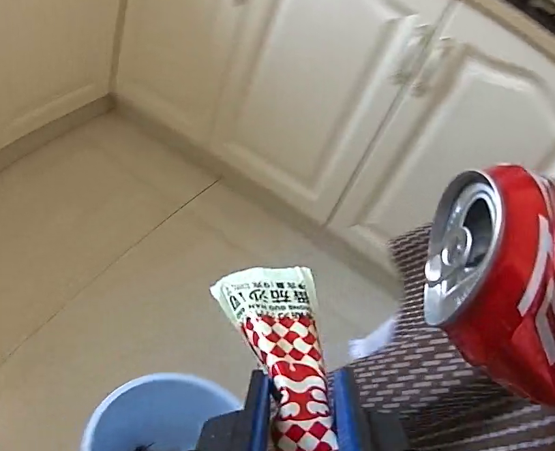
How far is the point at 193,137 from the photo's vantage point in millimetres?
1194

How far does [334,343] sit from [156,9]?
1.00 metres

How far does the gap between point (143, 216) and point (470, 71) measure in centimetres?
85.7

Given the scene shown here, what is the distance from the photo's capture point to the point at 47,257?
2.961ft

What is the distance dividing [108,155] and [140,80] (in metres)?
0.25

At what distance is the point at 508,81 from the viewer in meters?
0.69

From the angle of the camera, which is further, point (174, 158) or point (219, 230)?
point (174, 158)

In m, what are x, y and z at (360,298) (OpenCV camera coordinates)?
(0.225, 0.197, 1.114)

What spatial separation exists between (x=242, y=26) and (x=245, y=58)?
82 millimetres

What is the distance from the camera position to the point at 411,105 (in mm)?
824

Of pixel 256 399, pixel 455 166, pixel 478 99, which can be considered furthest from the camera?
pixel 455 166

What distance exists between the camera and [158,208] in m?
1.11

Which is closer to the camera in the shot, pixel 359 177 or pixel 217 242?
pixel 359 177

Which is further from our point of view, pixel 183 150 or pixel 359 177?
pixel 183 150

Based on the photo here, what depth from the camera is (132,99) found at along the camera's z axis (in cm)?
123.6

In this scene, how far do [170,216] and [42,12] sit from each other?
0.66 m

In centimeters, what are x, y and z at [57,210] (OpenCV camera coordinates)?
(-57.8, -5.2, 100.1)

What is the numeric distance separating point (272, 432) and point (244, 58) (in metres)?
0.98

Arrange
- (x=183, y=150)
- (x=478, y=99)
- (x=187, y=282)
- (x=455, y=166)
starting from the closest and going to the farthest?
(x=478, y=99) < (x=455, y=166) < (x=187, y=282) < (x=183, y=150)

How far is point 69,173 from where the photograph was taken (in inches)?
43.40

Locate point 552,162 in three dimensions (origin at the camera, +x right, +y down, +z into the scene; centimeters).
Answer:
(54.6, -14.3, 70.8)

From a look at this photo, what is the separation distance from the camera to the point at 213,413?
574mm

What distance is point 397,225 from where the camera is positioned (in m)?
1.00
